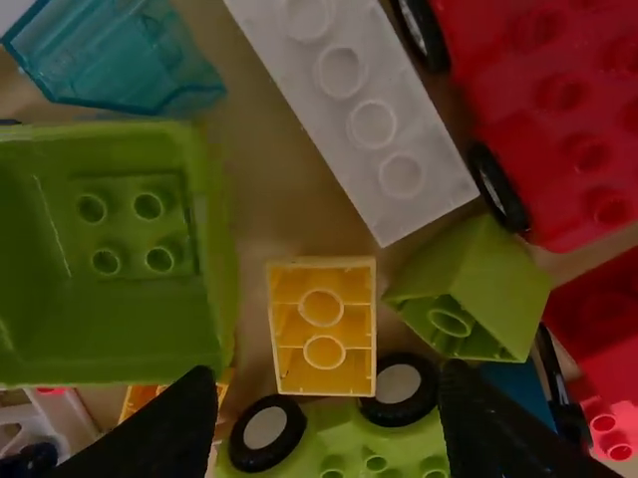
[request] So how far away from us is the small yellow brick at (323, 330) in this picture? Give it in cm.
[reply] Around 12.3 centimetres.
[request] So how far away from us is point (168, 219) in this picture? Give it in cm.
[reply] Around 11.9 centimetres.
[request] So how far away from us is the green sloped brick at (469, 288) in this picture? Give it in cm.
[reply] Around 10.6 centimetres.
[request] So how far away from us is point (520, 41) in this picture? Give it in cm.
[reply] Around 8.8 centimetres.
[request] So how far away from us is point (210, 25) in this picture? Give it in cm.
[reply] Around 11.1 centimetres.
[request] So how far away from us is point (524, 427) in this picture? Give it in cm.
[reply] Around 6.2 centimetres.
